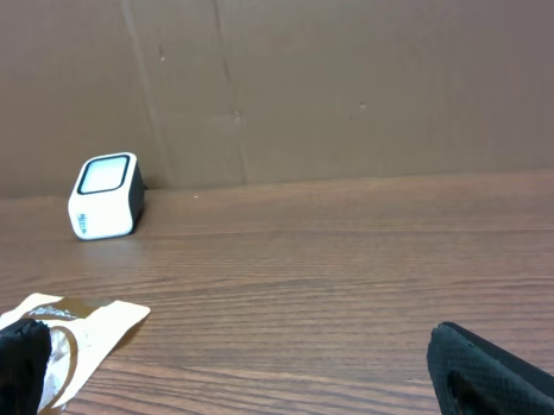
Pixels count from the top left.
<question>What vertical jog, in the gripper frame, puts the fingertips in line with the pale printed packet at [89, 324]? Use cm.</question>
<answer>The gripper should go 20.8 cm down.</answer>
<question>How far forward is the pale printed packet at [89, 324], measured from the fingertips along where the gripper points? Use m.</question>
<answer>I'd say 0.232 m.</answer>
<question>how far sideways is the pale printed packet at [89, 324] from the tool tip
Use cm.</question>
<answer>Looks like 16.2 cm to the left.</answer>
